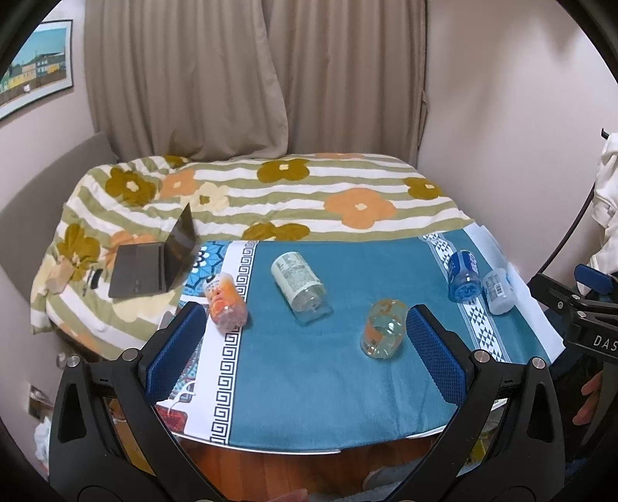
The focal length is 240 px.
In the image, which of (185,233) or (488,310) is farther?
(185,233)

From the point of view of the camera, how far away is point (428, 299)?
39.5 centimetres

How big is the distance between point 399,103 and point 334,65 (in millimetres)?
510

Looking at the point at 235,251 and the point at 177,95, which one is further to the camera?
the point at 177,95

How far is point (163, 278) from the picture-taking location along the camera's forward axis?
678 millimetres

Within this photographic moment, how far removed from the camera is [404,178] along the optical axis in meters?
1.163

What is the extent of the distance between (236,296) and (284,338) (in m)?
0.099

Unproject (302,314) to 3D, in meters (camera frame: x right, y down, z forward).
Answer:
(-0.008, 0.128, 0.380)

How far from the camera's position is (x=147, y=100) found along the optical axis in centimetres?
105.1

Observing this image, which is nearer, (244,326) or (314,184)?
(244,326)

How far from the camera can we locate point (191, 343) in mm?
91

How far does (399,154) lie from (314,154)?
0.649m

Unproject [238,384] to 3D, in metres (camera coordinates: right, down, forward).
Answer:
(-0.098, 0.211, 0.284)

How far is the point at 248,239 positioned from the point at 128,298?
0.470 meters

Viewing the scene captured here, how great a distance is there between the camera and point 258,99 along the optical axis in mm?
1184

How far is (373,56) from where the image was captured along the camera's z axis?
1.115 m

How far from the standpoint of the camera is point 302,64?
113.5cm

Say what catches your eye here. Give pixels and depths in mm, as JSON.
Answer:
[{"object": "laptop", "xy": [155, 263], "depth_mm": 726}, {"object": "flowered bed", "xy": [348, 185], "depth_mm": 1076}, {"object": "desk", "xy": [309, 406], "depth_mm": 263}, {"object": "white label", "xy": [299, 284], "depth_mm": 356}, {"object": "orange-printed cup", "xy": [226, 301], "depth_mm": 331}]
